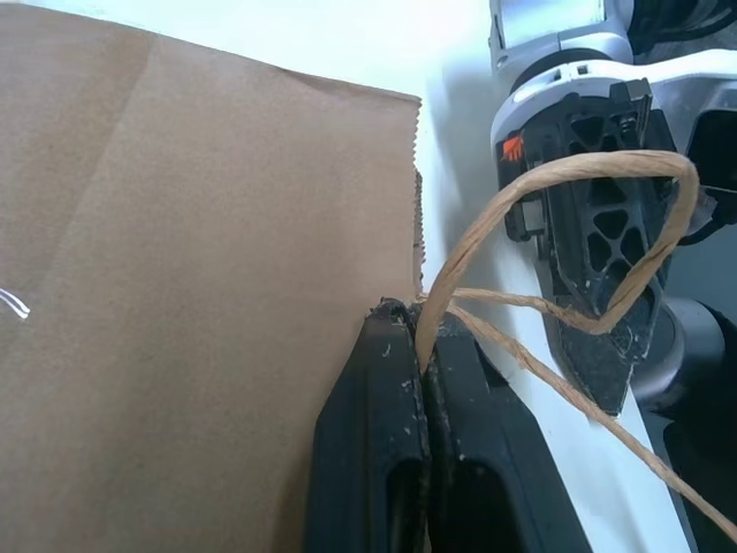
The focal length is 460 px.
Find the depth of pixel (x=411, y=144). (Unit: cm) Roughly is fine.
14 cm
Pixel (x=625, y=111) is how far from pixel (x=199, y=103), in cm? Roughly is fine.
13 cm
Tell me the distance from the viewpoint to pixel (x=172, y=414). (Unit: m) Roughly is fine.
0.08 m
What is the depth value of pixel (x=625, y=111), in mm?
145 mm
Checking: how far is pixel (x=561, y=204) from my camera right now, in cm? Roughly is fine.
13 cm
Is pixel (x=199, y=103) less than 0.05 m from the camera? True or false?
false
